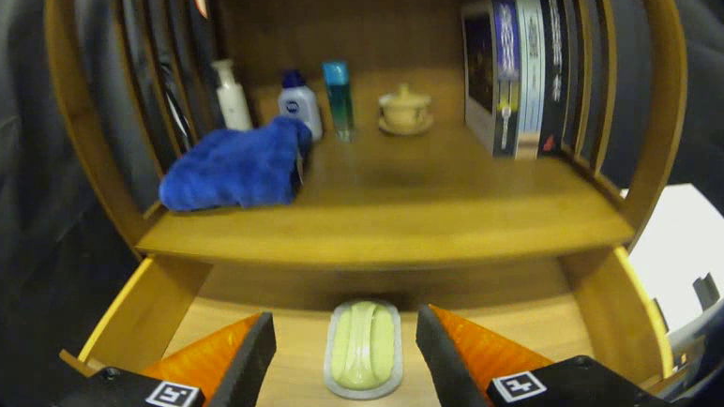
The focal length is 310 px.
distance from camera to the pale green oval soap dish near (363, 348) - 28cm
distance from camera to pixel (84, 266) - 65cm
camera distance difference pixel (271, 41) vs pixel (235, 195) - 16cm
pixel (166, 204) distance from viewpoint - 33cm
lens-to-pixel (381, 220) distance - 31cm
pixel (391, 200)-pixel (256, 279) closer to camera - Pixel (391, 200)
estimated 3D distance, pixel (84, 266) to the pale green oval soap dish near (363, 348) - 95cm
